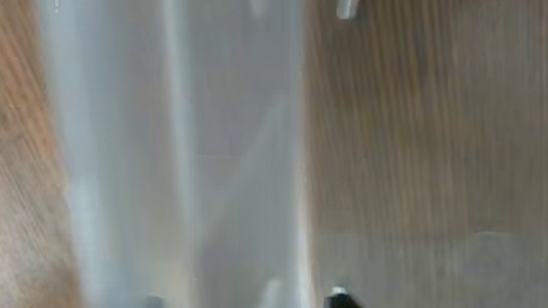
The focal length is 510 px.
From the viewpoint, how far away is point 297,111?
0.482 ft

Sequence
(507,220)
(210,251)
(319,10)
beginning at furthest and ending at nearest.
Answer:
1. (210,251)
2. (507,220)
3. (319,10)

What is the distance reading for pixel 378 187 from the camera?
154 millimetres

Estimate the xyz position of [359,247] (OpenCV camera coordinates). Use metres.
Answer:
(0.027, 0.029, 0.165)

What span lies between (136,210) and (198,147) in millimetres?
34

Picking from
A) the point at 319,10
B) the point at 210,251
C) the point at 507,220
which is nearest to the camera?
the point at 319,10

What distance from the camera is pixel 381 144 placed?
148mm

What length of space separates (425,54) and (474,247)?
63 mm

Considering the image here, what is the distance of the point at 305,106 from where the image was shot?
0.15 meters

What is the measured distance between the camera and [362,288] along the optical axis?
172 millimetres

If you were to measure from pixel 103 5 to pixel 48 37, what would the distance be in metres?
0.02

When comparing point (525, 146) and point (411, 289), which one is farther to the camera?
point (411, 289)

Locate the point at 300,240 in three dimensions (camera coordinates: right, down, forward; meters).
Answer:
(0.008, 0.028, 0.167)

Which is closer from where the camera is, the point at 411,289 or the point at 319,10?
the point at 319,10

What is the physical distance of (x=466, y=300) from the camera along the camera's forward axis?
0.17 meters

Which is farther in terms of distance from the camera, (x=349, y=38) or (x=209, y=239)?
(x=209, y=239)

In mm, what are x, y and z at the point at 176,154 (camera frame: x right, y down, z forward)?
(-31, 0, 159)

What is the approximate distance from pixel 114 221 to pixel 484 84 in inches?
4.87

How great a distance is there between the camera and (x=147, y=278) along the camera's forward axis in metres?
0.18

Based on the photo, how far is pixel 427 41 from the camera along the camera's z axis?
133 millimetres

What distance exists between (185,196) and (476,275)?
9.5 centimetres

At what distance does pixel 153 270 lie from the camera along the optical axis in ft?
0.60

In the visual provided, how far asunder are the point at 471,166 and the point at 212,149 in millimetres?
75
